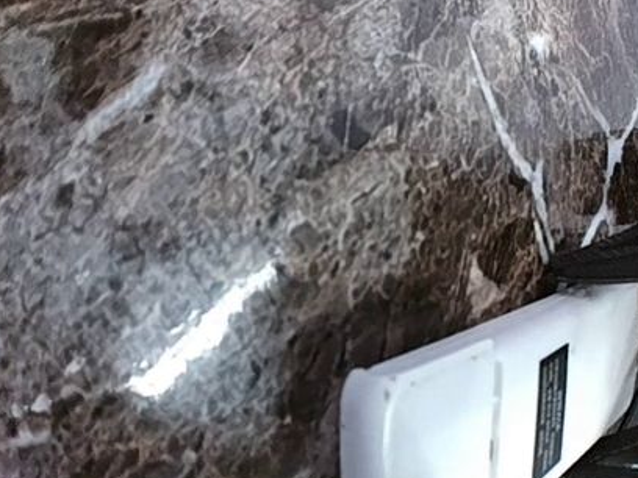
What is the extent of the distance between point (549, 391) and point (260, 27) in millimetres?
108

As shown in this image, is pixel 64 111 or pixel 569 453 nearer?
pixel 64 111

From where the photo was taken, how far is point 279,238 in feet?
0.306

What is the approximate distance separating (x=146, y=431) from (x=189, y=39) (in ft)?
0.205

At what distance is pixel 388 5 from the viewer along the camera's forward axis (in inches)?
4.20

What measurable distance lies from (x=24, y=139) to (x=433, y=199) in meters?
0.085

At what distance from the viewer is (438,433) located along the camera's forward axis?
9.7 cm

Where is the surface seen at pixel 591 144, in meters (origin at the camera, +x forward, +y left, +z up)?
(0.172, -0.096, 0.035)

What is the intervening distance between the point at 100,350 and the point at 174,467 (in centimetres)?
2.4

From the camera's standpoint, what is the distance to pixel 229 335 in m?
0.088

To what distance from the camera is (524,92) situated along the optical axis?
14.2 cm

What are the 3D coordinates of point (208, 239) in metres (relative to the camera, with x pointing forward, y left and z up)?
(0.085, 0.018, 0.000)

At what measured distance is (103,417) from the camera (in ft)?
0.244

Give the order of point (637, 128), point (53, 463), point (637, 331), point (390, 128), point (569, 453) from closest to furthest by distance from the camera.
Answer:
point (53, 463) < point (390, 128) < point (569, 453) < point (637, 331) < point (637, 128)

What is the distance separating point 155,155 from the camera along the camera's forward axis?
0.258 feet

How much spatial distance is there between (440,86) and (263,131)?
49 millimetres

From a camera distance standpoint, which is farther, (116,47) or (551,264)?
(551,264)

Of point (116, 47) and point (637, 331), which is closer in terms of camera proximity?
point (116, 47)

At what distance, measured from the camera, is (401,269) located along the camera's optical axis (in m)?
0.112

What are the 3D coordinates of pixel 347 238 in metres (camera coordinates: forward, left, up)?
(0.103, -0.006, 0.000)

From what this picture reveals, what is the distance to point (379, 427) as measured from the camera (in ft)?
0.291

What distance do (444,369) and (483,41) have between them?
0.084 metres

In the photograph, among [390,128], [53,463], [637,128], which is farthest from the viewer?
[637,128]
